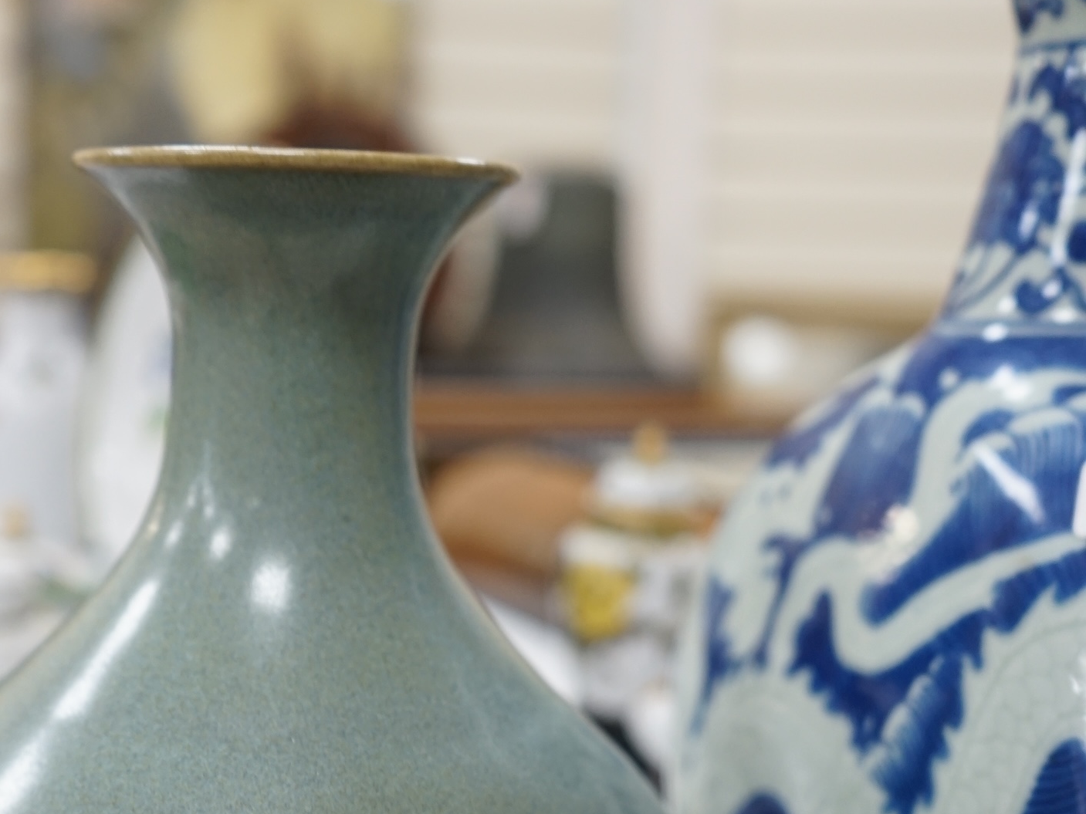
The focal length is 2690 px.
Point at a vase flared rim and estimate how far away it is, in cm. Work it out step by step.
Location: (300, 160)
Edge pixels: (73, 160), (517, 174)
Size in pixels = sqrt((517 - 73)^2 + (174 - 160)^2) = 444 px
Actual size: about 8.0 cm
Depth = focal length * actual size / size in pixels = 2690 * 8.0 / 444 = 48.5 cm
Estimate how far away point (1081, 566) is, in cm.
51.4
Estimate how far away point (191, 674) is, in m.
0.502
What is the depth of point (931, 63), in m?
2.501
